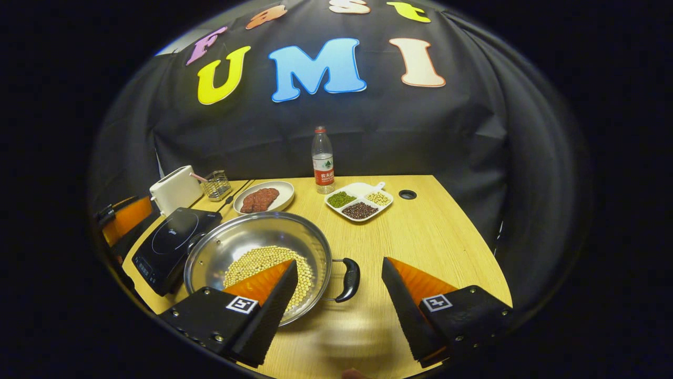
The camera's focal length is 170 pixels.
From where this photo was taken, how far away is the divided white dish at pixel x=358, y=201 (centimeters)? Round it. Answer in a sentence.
The camera is separated from the divided white dish at pixel x=358, y=201 by 44 cm.
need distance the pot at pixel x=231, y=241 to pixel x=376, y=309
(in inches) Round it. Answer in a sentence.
The direct distance between the pot at pixel x=231, y=241 and pixel x=376, y=309 works out to 12 in.
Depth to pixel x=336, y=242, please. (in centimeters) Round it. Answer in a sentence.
The camera sees pixel x=336, y=242 at a depth of 34 cm.
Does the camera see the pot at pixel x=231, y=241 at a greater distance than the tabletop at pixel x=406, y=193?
No
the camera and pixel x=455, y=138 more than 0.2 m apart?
Yes
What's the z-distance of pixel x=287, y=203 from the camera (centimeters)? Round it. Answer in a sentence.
Pixel x=287, y=203 sits 46 cm from the camera.
